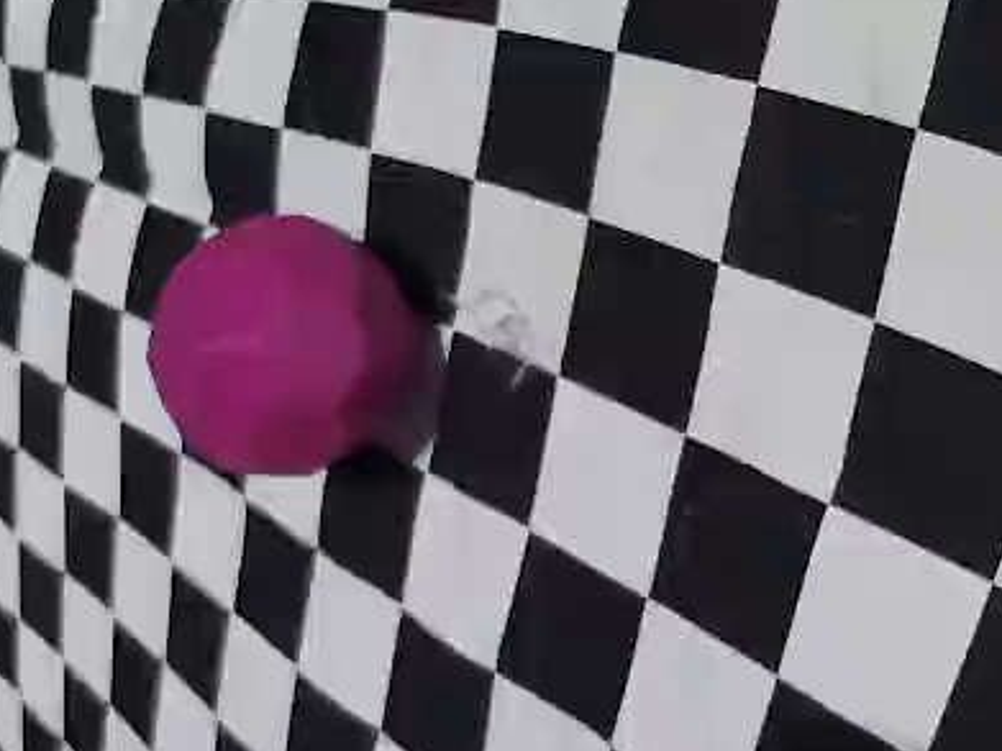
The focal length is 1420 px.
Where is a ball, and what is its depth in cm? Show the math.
Pixel: (290, 342)
Edge pixels: (167, 408), (396, 282)
Apparent span = √((396 − 167)² + (408 − 282)²) = 261 px
Physical span ≈ 3.3 cm
Distance = focal length × physical span ÷ apparent span = 1420 × 3.3 ÷ 261 = 18.0 cm
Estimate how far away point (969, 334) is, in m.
0.127
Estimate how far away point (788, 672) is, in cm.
15.1
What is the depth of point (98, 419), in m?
0.253
